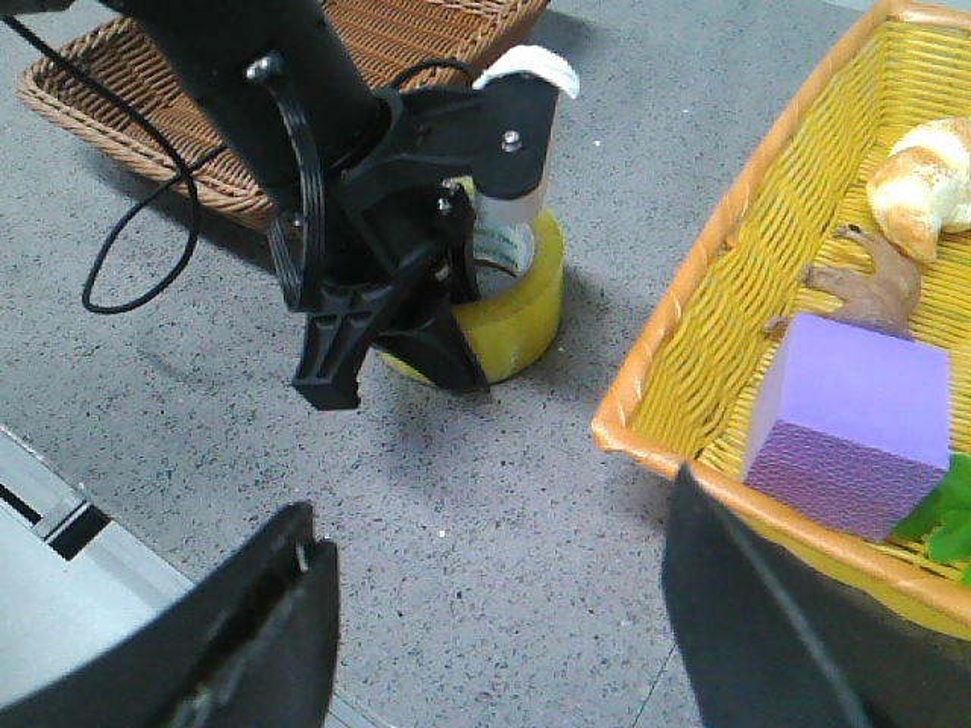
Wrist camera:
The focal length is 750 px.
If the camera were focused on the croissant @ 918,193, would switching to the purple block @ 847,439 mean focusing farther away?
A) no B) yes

A)

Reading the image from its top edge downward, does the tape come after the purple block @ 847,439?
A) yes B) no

B)

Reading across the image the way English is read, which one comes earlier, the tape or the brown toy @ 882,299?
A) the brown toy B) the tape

B)

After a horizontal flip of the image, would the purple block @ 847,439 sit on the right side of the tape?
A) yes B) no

B)

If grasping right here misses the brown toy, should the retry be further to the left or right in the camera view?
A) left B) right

B)

